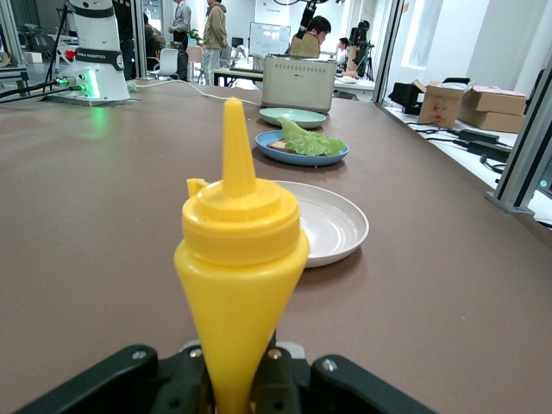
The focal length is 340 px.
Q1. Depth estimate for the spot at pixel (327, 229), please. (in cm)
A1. 41.1 cm.

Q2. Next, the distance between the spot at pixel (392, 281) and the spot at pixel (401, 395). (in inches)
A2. 10.1 in.

